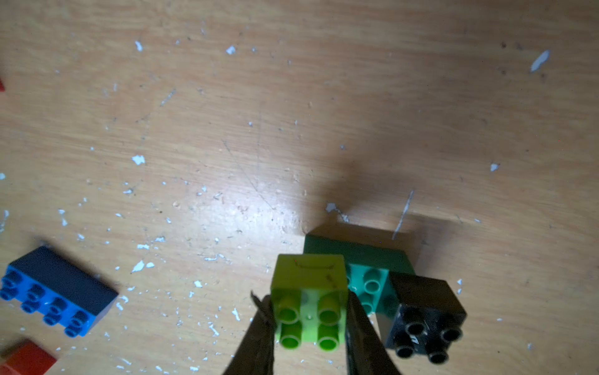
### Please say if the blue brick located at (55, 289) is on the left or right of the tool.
left

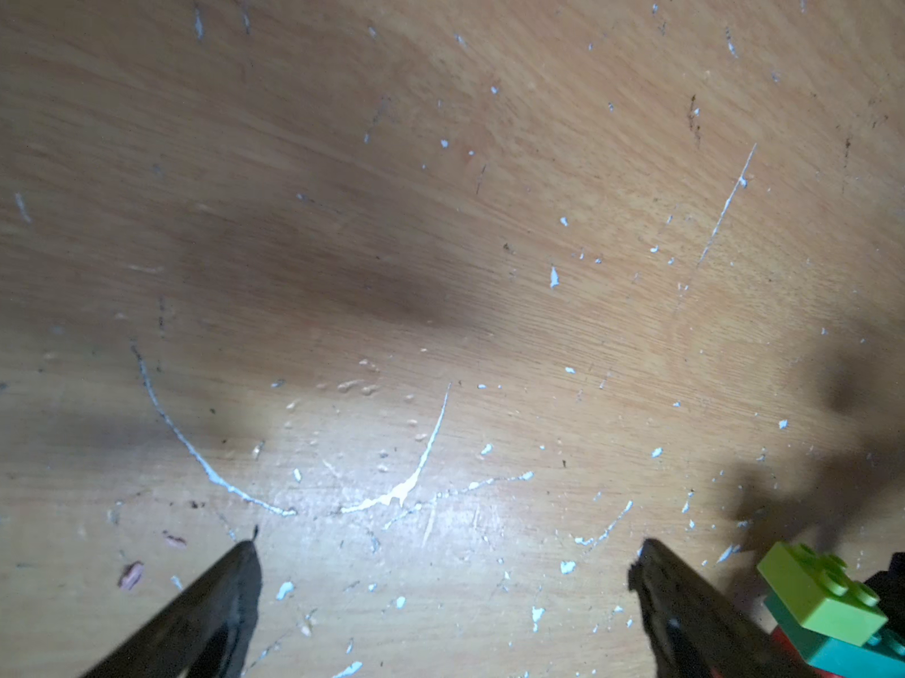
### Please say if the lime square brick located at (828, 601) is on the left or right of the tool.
right

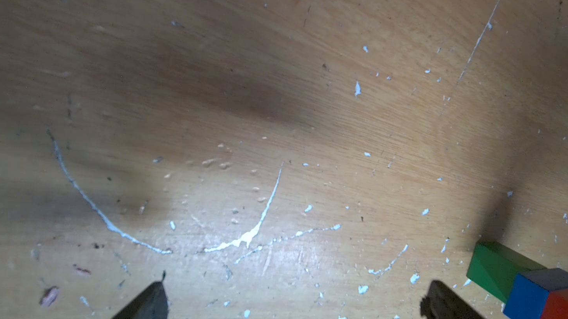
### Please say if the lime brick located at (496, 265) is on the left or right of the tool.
right

